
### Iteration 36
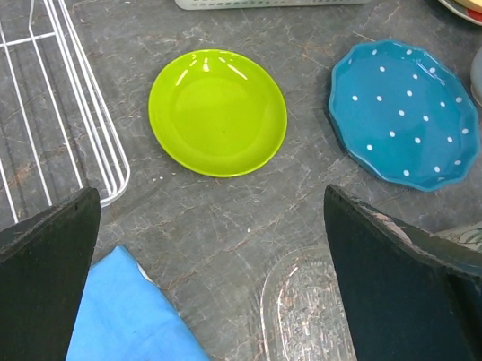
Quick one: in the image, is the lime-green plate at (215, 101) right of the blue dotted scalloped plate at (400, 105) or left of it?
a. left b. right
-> a
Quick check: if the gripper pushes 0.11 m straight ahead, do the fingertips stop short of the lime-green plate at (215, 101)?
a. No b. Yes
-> b

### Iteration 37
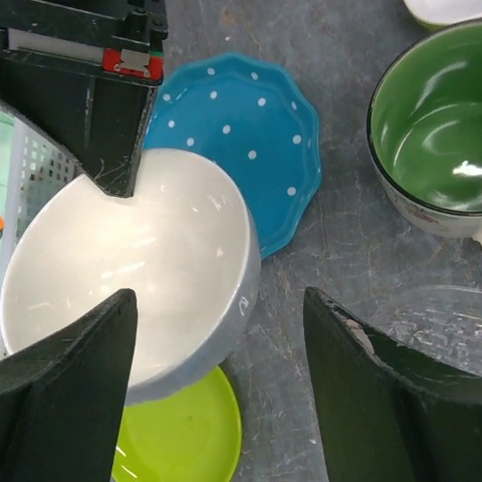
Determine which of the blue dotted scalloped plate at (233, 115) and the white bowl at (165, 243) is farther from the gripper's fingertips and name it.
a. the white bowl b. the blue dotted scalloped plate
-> b
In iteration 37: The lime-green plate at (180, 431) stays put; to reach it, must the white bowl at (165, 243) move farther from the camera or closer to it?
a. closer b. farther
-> b
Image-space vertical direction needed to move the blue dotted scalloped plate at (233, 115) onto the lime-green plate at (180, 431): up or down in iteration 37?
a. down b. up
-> a
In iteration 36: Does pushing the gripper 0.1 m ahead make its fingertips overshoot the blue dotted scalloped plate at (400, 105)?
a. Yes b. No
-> b
